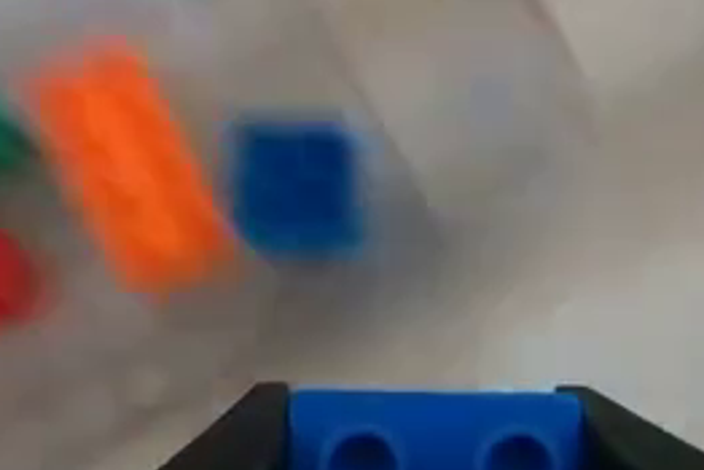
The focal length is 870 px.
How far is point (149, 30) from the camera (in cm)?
25.8
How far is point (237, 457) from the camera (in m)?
0.083
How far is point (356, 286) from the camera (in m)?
0.251
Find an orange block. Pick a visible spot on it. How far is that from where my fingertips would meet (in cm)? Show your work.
Where the fingertips would meet: at (430, 420), depth ~ 11.0 cm
Orange block: at (111, 138), depth ~ 22.6 cm
Ahead = object depth - fingertip depth = 22.6 - 11.0 = 11.6 cm
Right of the fingertips ~ -7.2 cm
Down from the fingertips ~ -5.3 cm
Total distance = sqrt(ahead**2 + right**2 + down**2) = sqrt(11.6**2 + (-7.2)**2 + (-5.3)**2) = 14.6 cm
